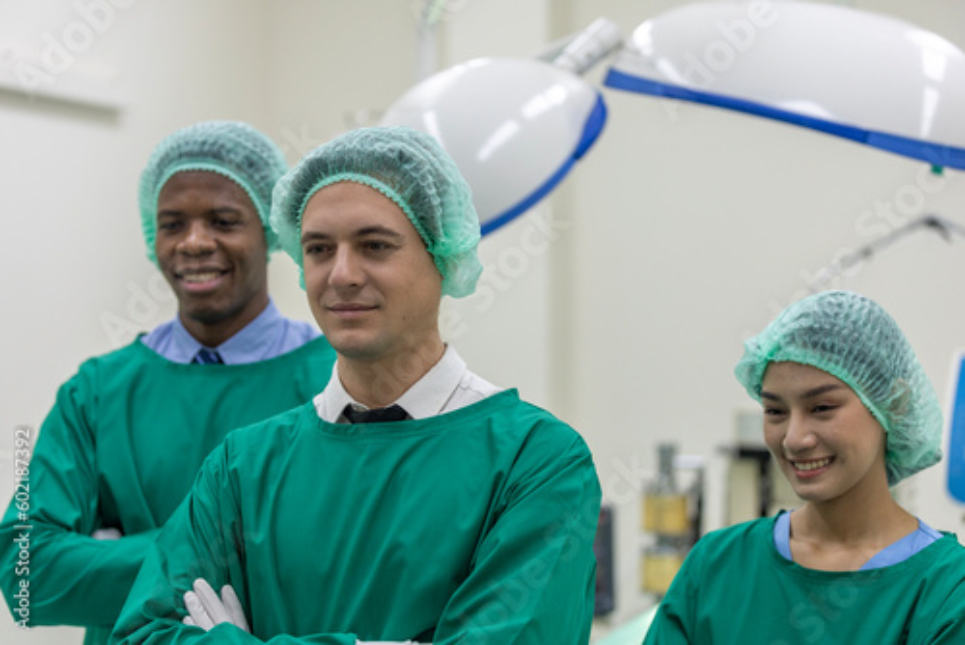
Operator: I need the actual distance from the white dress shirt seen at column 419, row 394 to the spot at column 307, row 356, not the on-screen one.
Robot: Around 58 centimeters.
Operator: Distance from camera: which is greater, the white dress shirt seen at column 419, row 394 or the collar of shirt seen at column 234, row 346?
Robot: My answer is the collar of shirt.
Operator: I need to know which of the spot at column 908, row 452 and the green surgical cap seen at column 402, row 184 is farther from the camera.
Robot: The spot at column 908, row 452 is farther.
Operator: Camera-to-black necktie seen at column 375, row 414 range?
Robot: It's 215 centimeters away.
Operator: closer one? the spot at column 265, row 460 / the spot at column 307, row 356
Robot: The closer one is the spot at column 265, row 460.
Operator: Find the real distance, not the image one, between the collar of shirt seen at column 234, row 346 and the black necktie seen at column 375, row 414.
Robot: ~59 centimeters
